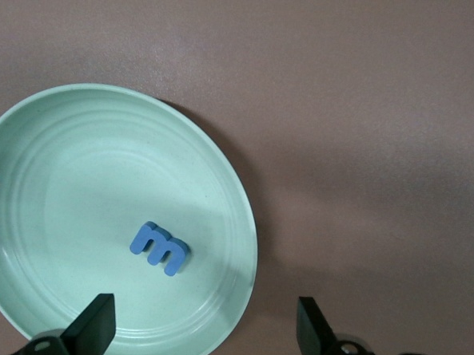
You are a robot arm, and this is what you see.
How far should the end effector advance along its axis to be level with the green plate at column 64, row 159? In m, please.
0.055
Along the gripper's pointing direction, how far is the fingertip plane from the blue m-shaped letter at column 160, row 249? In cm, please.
4.5
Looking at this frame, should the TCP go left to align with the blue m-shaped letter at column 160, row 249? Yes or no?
Yes.
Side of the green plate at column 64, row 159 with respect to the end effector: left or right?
left
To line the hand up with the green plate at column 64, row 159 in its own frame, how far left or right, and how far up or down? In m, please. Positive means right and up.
(-0.101, 0.082)
